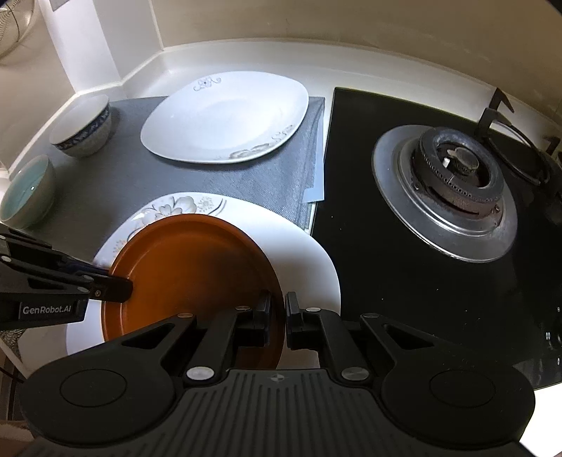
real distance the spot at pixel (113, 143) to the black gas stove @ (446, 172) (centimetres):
43.7
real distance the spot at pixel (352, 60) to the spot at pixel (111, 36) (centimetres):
43.4
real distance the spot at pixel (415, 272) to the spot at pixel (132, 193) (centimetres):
30.3
